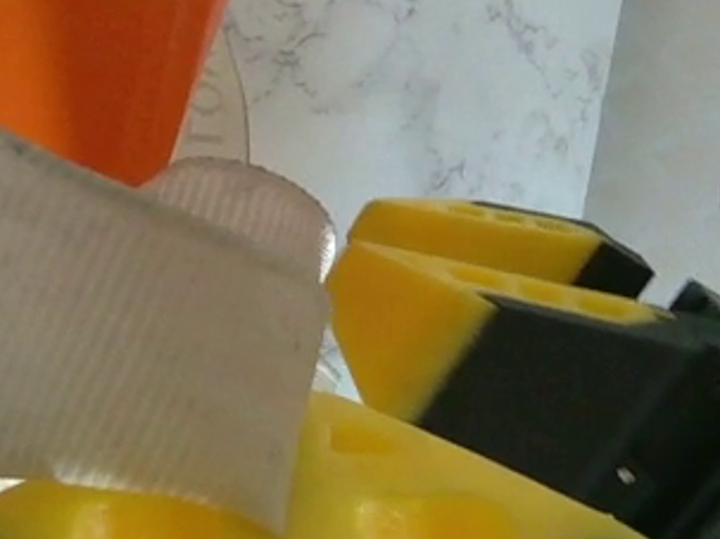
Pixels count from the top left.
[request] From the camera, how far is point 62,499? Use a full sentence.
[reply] Point 62,499 sits 2.8 inches from the camera.
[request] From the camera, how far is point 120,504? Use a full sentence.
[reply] Point 120,504 sits 2.9 inches from the camera.
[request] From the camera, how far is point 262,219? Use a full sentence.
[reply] Point 262,219 sits 2.7 inches from the camera.
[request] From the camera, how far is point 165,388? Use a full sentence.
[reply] Point 165,388 sits 2.6 inches from the camera.
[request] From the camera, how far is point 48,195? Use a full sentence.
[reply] Point 48,195 sits 2.4 inches from the camera.
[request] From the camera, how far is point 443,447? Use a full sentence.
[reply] Point 443,447 sits 3.3 inches from the camera.
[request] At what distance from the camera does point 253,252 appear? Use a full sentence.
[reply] Point 253,252 sits 2.6 inches from the camera.
